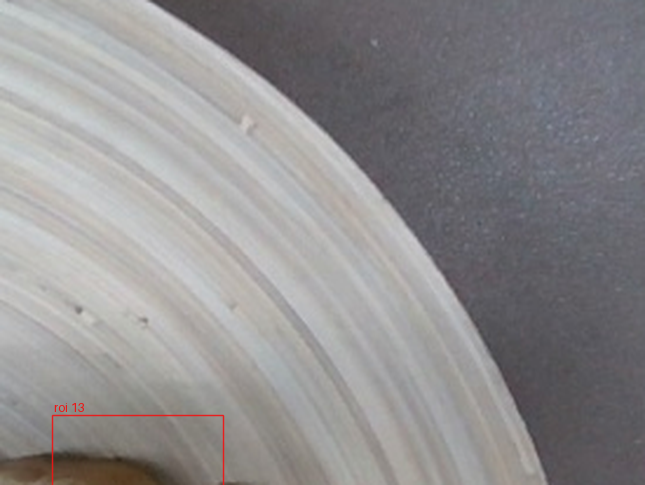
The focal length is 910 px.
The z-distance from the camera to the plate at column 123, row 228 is 156 millimetres.
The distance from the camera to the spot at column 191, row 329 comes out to 157 millimetres.
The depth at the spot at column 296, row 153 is 143 millimetres.
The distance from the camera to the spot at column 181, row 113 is 147 millimetres.
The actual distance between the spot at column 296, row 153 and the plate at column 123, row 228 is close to 34 millimetres.
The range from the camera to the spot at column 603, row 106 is 185 millimetres.
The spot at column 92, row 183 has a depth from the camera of 155 millimetres.
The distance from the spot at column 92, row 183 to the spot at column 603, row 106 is 100 millimetres.
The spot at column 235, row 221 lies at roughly 149 millimetres from the camera.
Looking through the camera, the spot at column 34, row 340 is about 166 millimetres away.
